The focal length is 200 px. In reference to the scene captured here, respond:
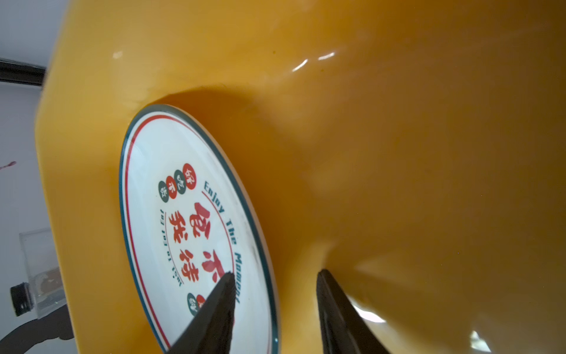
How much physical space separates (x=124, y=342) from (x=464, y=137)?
30.1 centimetres

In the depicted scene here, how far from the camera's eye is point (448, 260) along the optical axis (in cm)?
6.9

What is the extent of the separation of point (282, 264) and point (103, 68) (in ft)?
0.459

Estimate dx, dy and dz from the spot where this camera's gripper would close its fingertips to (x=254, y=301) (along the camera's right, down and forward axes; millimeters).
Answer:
(-10, 17, 13)

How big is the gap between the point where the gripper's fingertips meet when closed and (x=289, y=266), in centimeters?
1.8

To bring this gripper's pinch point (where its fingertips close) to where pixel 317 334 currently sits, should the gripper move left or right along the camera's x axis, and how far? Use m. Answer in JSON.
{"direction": "right", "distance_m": 0.024}

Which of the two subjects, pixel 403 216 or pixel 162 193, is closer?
pixel 403 216

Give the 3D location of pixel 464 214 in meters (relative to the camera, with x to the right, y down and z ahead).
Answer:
(0.062, 0.014, 0.065)

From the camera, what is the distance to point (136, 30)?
7.8 cm

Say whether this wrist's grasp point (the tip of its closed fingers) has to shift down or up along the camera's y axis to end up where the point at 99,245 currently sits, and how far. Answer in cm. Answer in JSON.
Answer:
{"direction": "down", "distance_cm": 1.9}

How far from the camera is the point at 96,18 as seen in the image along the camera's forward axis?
0.237 ft

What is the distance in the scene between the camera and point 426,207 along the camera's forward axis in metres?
0.071

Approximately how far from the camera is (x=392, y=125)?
0.237 ft

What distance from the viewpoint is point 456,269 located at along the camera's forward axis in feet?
0.225

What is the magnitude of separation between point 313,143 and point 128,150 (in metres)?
0.160

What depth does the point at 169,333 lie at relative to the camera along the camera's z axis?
0.180m

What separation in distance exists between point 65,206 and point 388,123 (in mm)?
254

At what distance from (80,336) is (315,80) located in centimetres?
27.7

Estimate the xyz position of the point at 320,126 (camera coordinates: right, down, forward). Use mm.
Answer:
(20, -17, 87)

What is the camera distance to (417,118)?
0.068 metres

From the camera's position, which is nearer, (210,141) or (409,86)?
(409,86)

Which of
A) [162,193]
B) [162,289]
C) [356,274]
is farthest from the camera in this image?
[162,289]

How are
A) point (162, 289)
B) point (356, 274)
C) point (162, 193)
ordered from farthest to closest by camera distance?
point (162, 289), point (162, 193), point (356, 274)

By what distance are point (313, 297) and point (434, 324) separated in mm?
51

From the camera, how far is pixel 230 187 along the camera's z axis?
95 mm

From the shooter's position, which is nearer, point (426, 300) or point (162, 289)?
point (426, 300)

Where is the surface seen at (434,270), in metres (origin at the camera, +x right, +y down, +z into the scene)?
(0.058, 0.035, 0.072)
